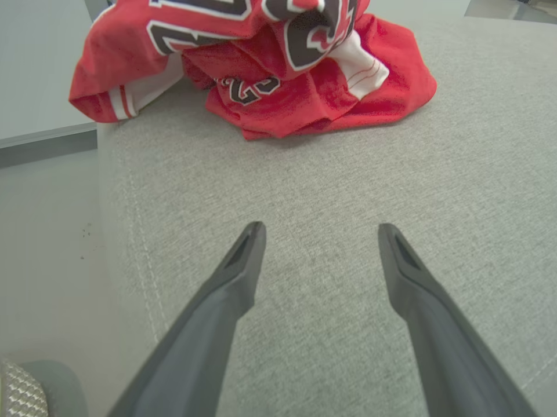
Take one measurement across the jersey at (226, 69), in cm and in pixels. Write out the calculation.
Physical span: about 25.0 cm
Edges: (75, 69), (427, 69)
Span in pixels = 427 - 75 = 352 px
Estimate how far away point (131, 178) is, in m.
0.183
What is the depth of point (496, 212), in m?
0.166
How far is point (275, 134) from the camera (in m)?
0.188
